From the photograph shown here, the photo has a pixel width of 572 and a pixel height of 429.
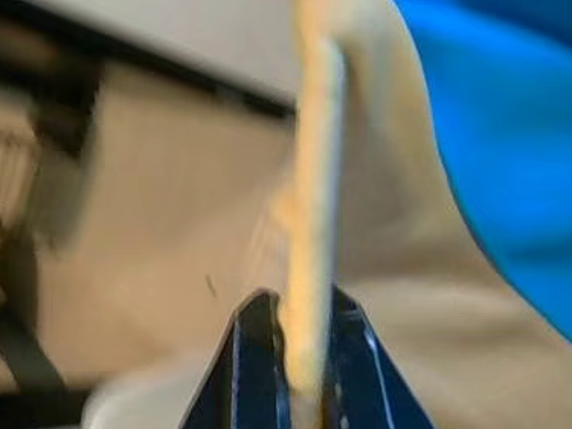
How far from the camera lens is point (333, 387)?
7.6cm

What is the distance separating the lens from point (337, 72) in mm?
86

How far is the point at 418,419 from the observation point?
0.074 m

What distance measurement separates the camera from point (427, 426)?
7.3cm

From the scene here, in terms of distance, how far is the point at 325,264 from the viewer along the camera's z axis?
8.1cm
